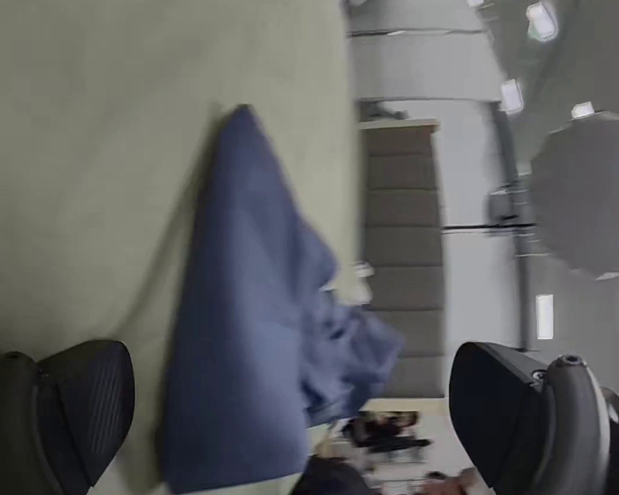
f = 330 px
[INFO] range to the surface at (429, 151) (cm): 134
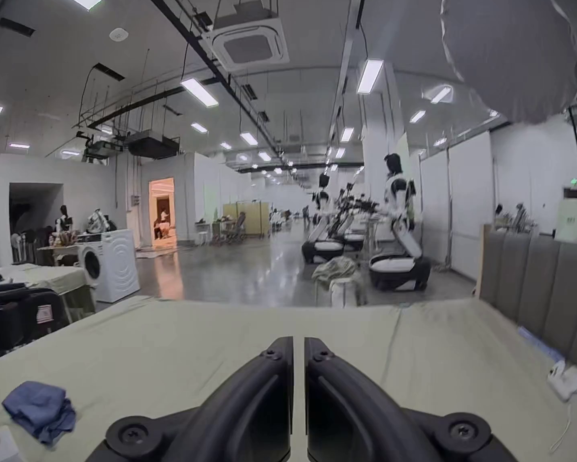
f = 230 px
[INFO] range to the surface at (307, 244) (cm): 403
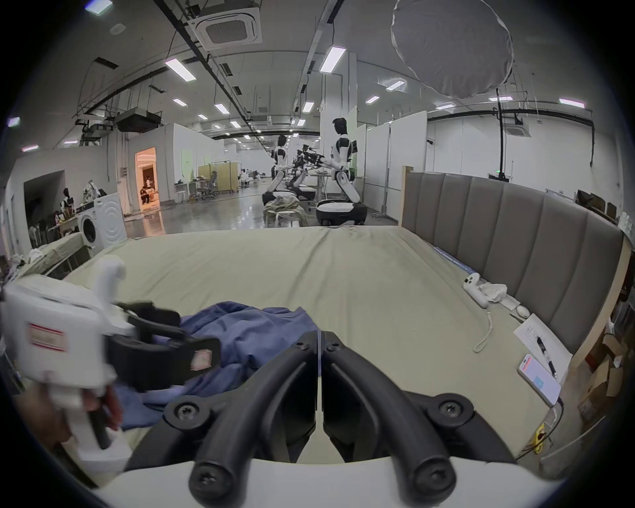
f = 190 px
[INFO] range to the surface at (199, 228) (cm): 287
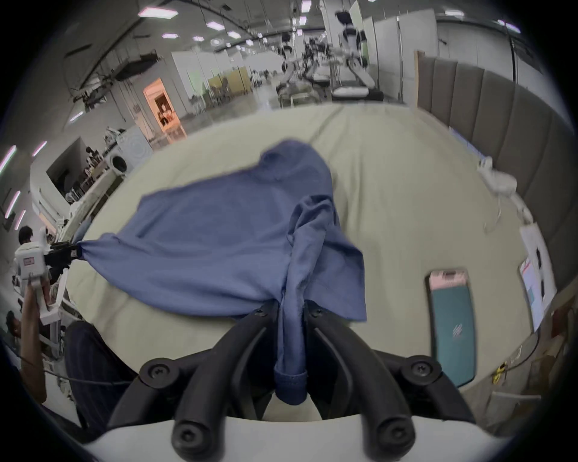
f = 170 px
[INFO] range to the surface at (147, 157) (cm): 98
